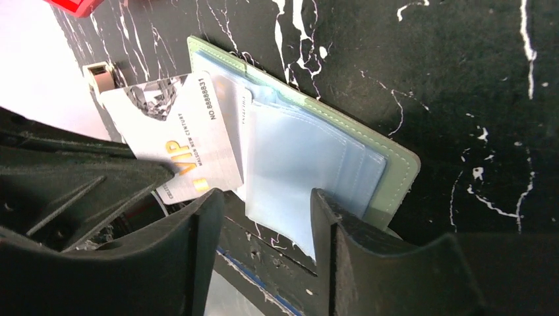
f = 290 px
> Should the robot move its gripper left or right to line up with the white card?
left
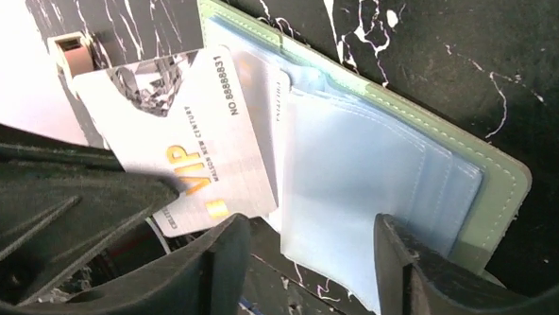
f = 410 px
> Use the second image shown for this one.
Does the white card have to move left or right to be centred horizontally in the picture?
right
